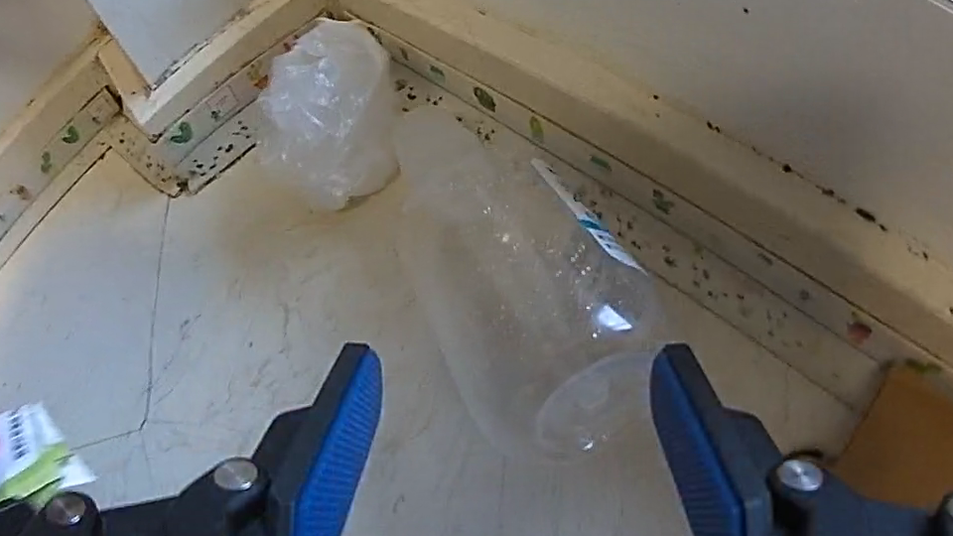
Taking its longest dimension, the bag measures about 68 millimeters.
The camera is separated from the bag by 184 millimeters.
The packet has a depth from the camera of 181 millimeters.
